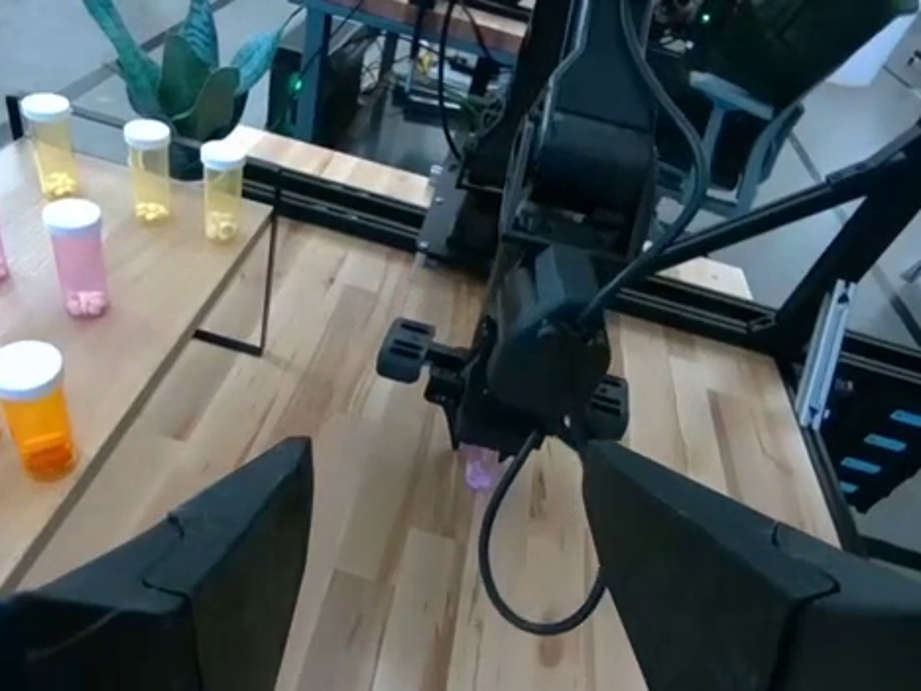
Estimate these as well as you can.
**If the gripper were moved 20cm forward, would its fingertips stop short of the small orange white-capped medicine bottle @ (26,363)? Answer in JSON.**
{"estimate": false}

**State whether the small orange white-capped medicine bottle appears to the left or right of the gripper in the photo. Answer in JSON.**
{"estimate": "left"}

